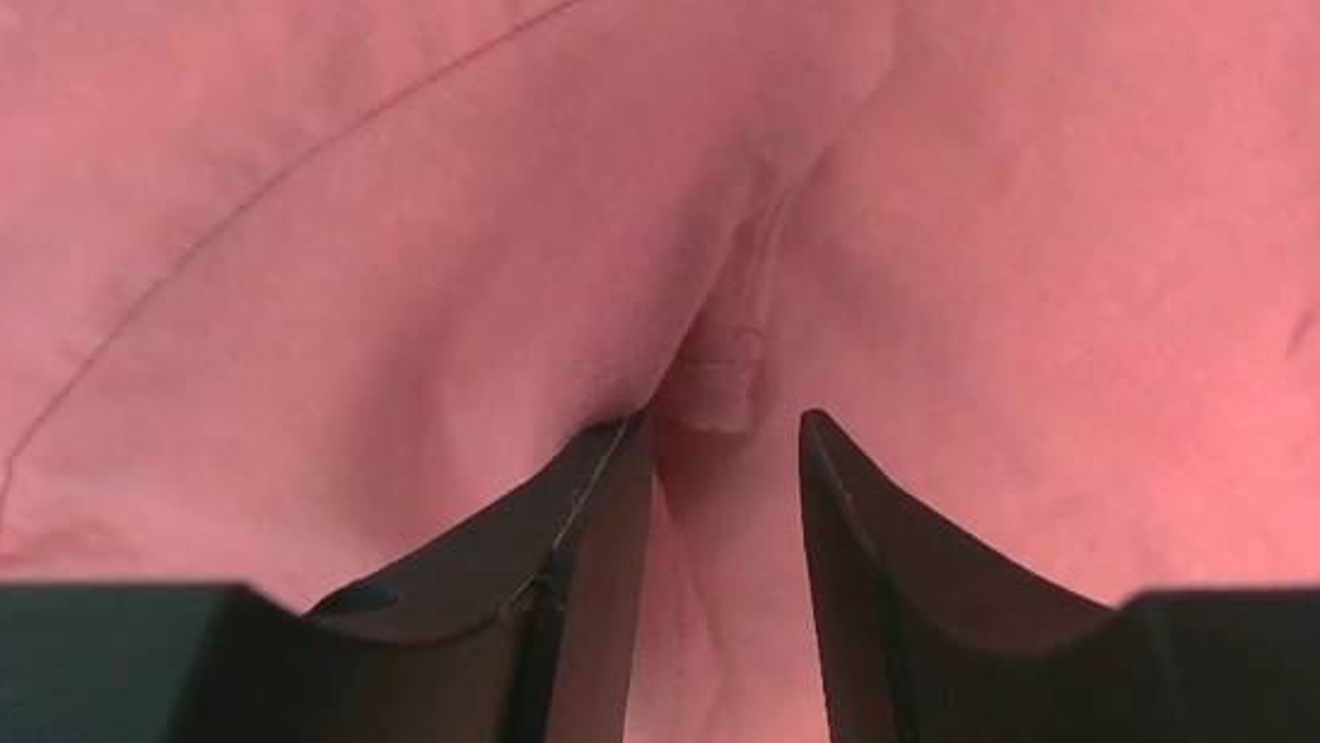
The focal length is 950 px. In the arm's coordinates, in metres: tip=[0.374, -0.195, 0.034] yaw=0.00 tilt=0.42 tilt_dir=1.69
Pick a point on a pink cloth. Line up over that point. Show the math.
Pink cloth: pixel (1000, 95)
Where the gripper would land: (723, 382)
Gap right in the image ≈ 0.041 m
Gap up in the image ≈ 0.049 m
Image right, in the arm's axes = (cos(yaw), sin(yaw)) = (cos(0.00), sin(0.00)) = (1.000, 0.000)
Image up, in the arm's axes = (-sin(yaw), cos(yaw)) = (0.000, 1.000)
Move = gap right × image right + gap up × image up = 0.041 × (1.000, 0.000) + 0.049 × (0.000, 1.000) = (0.041, 0.049) m
Goal = tip + move = (0.374, -0.195) + (0.041, 0.049) = (0.415, -0.146) m
Length of the move = √(0.041² + 0.049²) = 0.064 m
Already lined up (within 0.02 m)? 0.064 ≥ 0.02, so no
